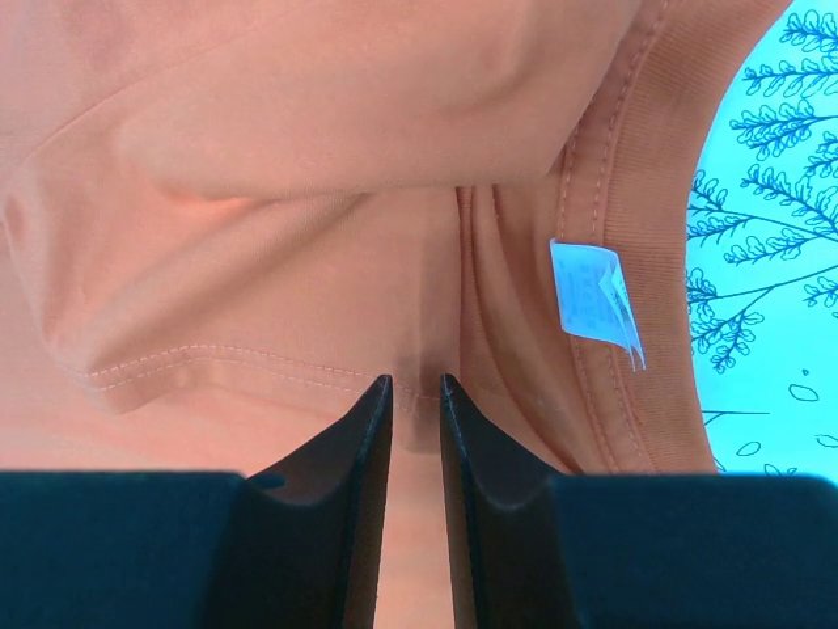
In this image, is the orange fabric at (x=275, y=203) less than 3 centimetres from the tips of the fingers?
no
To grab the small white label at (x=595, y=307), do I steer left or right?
right
